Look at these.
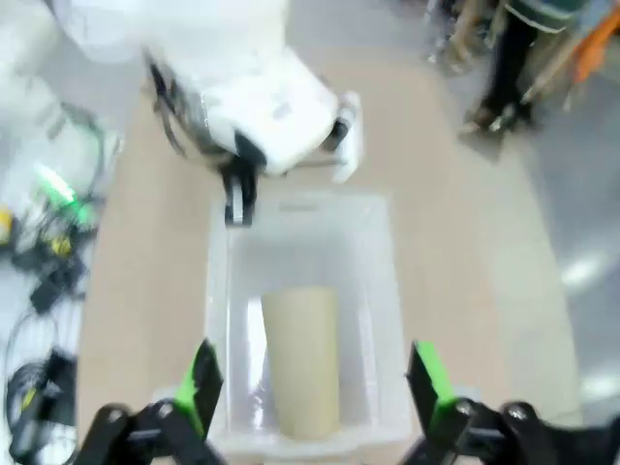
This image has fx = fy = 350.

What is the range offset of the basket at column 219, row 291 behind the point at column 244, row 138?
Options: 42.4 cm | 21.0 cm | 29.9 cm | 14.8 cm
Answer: 21.0 cm
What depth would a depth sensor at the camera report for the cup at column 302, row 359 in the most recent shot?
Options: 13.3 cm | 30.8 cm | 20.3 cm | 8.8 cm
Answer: 30.8 cm
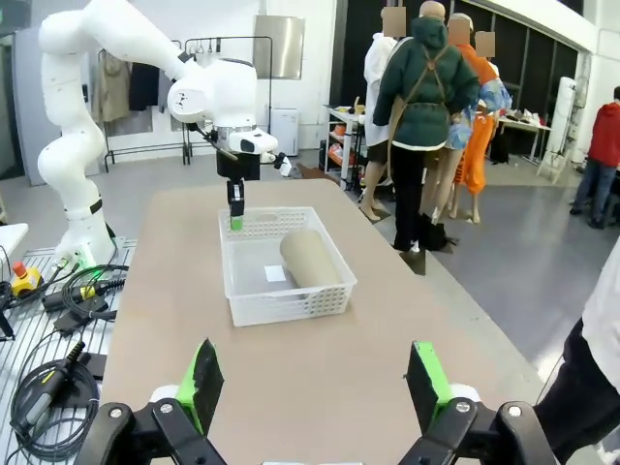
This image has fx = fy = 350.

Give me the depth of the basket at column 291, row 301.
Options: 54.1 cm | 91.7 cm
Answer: 54.1 cm
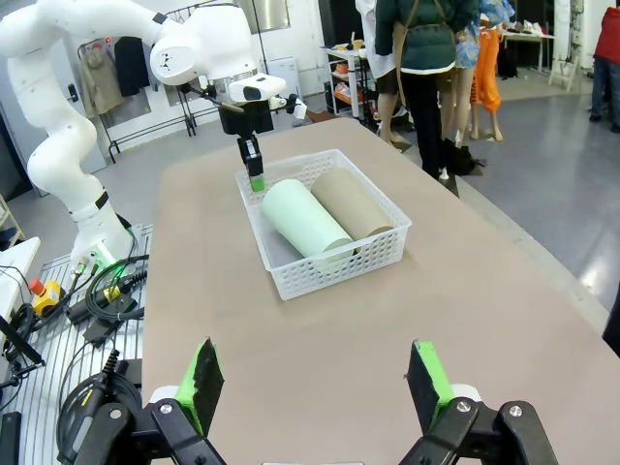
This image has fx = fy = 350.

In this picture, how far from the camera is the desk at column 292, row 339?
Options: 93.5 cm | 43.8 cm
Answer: 43.8 cm
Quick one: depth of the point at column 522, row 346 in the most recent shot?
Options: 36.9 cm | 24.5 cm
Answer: 36.9 cm
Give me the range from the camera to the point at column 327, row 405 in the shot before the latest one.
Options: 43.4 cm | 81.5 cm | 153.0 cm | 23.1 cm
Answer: 43.4 cm
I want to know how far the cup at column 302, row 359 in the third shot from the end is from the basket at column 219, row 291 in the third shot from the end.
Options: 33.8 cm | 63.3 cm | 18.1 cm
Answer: 18.1 cm
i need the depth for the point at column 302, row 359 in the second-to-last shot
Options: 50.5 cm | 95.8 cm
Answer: 50.5 cm
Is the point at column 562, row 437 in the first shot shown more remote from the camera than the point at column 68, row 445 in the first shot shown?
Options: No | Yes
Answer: Yes
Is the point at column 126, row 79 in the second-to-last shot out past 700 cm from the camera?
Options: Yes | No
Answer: No
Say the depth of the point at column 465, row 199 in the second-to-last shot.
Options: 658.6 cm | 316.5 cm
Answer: 316.5 cm
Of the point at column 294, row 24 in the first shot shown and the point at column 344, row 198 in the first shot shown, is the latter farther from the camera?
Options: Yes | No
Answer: No
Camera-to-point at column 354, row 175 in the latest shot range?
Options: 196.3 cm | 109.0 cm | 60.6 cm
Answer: 60.6 cm
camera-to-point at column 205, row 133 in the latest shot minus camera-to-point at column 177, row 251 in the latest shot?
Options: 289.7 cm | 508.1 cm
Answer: 289.7 cm
